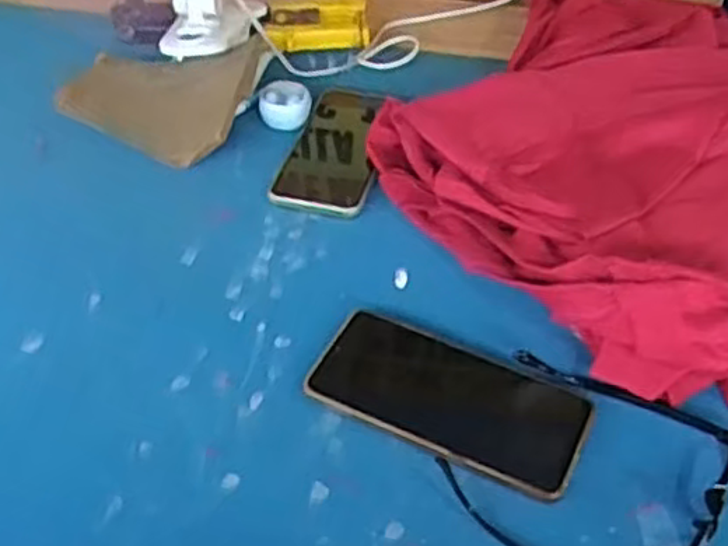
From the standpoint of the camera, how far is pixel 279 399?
554 mm

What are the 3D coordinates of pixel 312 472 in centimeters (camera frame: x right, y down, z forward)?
(-3.1, 12.0, 51.5)

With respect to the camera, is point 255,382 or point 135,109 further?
point 135,109

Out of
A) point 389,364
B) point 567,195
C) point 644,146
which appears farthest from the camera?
point 644,146

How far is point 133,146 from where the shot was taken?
0.72m

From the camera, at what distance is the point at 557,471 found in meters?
0.51

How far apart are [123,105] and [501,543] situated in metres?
0.49

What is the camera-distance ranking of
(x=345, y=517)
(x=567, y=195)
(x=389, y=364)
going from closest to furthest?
(x=345, y=517) → (x=389, y=364) → (x=567, y=195)

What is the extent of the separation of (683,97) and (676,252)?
0.18 metres

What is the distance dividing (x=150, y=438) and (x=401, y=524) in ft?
0.54

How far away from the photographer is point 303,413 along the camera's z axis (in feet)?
1.79

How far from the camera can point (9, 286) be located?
626 millimetres

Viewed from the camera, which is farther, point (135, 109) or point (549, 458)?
point (135, 109)

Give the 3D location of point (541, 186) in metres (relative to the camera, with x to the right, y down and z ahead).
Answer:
(0.130, -0.063, 0.627)

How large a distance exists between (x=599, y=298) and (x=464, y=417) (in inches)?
4.53

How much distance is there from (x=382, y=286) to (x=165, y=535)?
0.23 meters

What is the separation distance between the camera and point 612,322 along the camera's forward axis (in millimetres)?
541

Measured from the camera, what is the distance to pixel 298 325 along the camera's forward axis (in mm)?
598

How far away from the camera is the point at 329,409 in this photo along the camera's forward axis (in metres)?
0.55

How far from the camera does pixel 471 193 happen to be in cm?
63.8

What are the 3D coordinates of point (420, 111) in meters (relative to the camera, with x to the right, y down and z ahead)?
(0.046, -0.130, 0.688)

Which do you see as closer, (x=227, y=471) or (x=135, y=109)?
(x=227, y=471)

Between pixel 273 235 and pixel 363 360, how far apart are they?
14.9 centimetres
